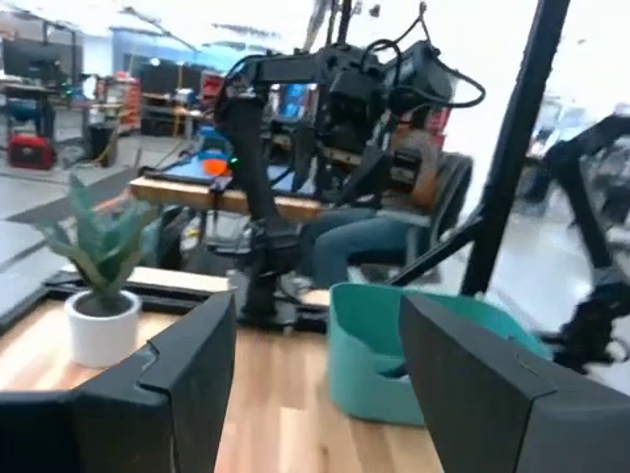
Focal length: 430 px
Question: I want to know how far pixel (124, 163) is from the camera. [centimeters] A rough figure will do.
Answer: 518 cm.

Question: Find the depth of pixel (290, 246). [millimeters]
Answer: It's about 713 mm away.

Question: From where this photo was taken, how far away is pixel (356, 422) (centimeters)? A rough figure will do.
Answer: Around 55 cm.

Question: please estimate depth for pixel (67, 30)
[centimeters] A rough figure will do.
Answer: Pixel (67, 30) sits about 477 cm away.

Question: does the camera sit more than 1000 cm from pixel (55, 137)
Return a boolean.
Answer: False

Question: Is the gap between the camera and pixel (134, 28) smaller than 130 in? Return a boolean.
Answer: False

